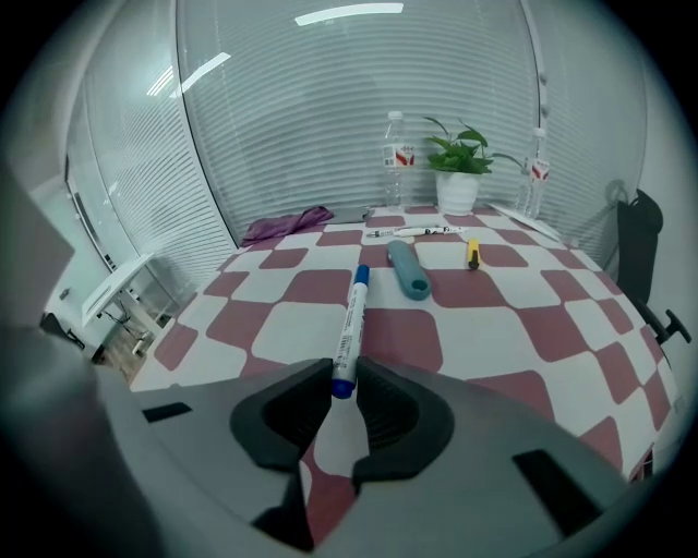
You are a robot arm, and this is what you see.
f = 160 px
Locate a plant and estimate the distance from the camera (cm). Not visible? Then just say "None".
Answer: (464,154), 23.8 cm
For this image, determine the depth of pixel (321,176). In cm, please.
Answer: 43.8 cm
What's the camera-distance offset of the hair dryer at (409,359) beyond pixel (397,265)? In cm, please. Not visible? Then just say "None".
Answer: None
